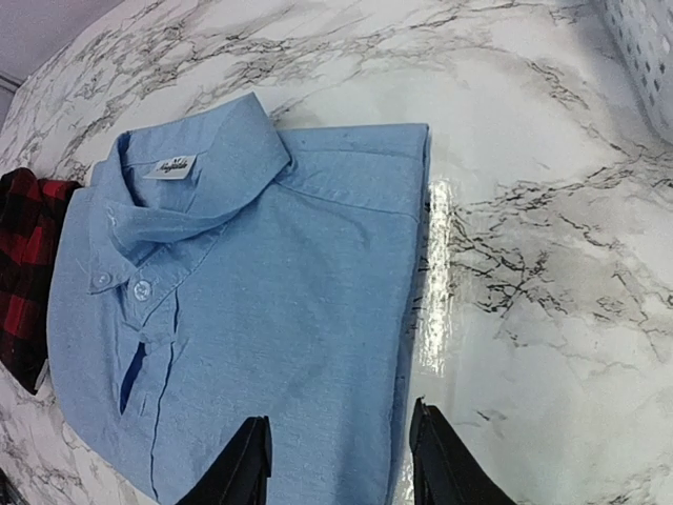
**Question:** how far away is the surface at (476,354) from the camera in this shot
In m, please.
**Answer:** 0.146 m.

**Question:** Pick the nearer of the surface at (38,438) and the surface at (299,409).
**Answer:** The surface at (299,409).

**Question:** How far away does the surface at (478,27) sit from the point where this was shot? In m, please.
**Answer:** 0.173 m.

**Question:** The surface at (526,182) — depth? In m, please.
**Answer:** 0.151 m.

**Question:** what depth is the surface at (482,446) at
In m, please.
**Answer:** 0.136 m.

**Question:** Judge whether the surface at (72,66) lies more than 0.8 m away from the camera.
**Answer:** No.

